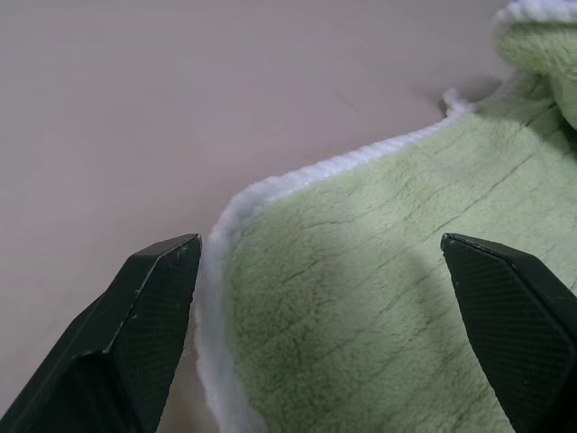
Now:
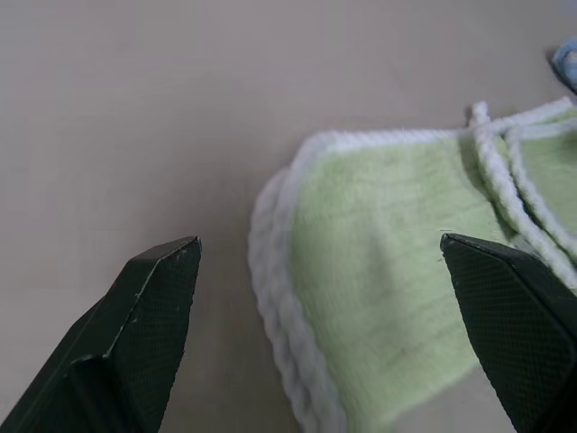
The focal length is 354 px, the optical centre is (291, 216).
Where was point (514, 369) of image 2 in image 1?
on the gripper
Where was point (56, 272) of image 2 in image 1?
out of view
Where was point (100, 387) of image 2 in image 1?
on the gripper
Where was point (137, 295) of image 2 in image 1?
on the gripper
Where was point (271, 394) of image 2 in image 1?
out of view
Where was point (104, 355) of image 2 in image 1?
on the gripper
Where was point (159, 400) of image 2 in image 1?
on the gripper
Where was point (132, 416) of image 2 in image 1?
on the gripper
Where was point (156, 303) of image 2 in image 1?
on the gripper
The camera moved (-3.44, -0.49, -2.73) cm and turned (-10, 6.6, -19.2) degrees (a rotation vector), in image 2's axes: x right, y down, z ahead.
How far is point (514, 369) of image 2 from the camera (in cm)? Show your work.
Same point in image 1: it moves with the camera, so can't triangulate
Depth ≈ 7.0 cm
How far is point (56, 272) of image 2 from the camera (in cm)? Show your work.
Same point in image 1: out of view, so can't triangulate
Depth ≈ 11.3 cm
